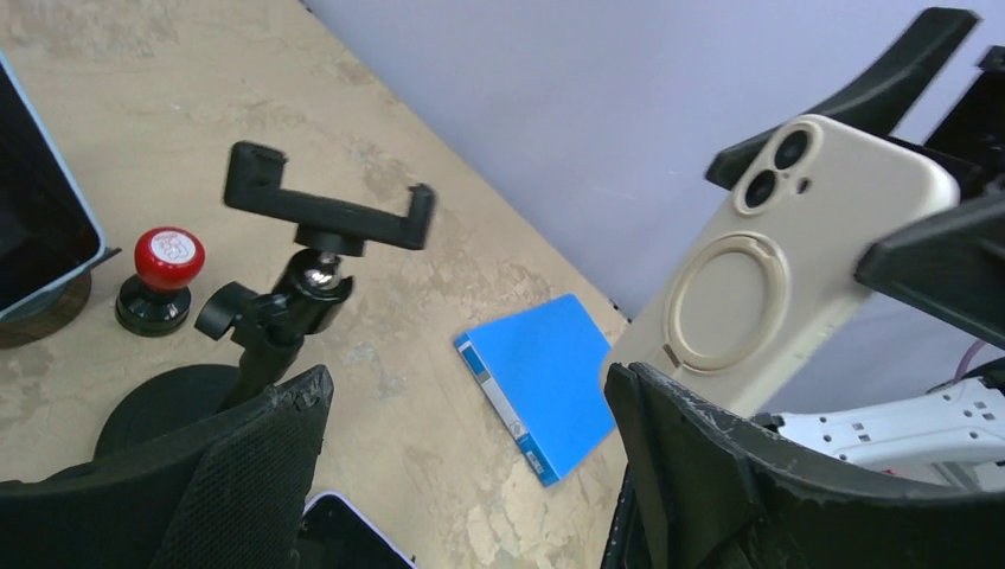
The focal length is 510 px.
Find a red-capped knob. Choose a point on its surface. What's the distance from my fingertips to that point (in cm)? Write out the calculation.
Where the fingertips would meet: at (483, 375), depth ≈ 14.8 cm
Red-capped knob: at (166, 275), depth ≈ 29.4 cm
Ahead = object depth - fingertip depth = 29.4 - 14.8 = 14.6 cm
Right of the fingertips ≈ -19.3 cm
Down from the fingertips ≈ -3.3 cm
Straight-line distance = √(ahead² + right² + down²) = √(14.6² + (-19.3)² + (-3.3)²) = 24.4 cm
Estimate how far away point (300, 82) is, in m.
0.581
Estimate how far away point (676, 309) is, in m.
0.219
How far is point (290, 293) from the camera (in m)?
0.197
